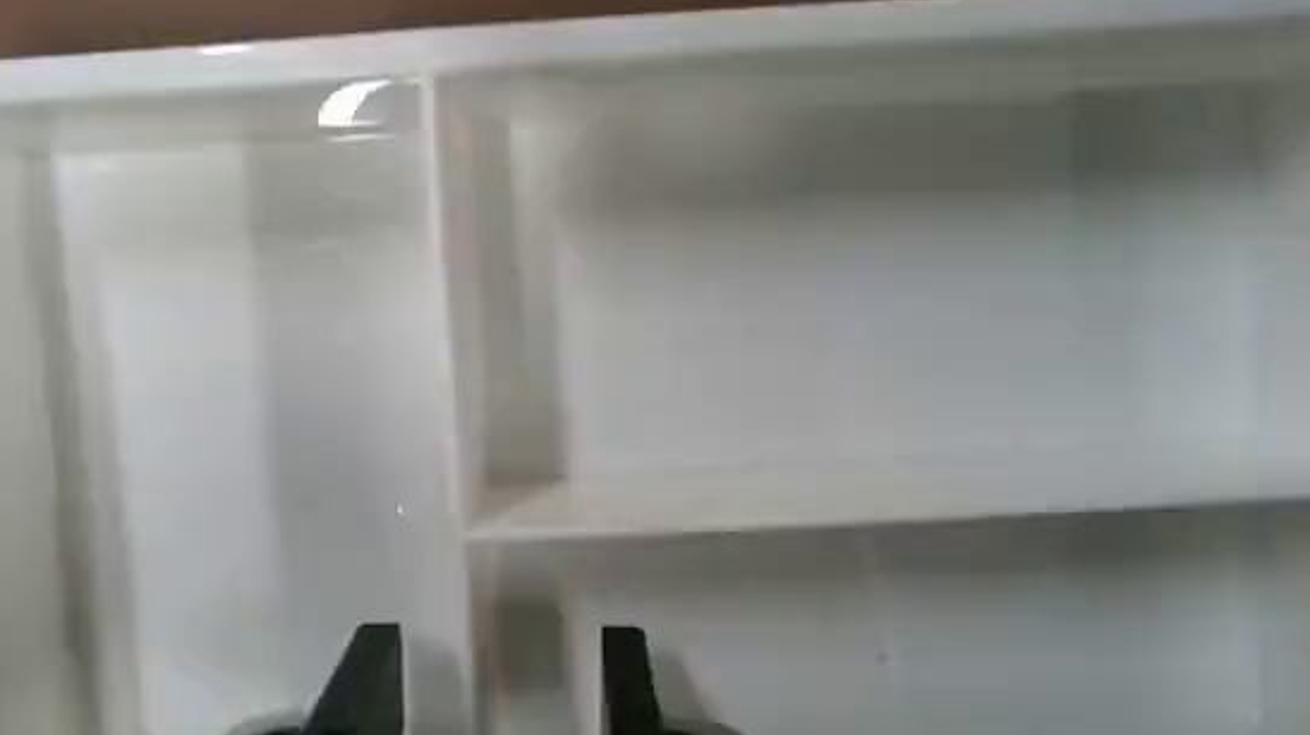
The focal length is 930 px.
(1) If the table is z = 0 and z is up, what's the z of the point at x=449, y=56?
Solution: approximately 2.7 cm
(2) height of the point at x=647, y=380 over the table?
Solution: approximately 0.0 cm
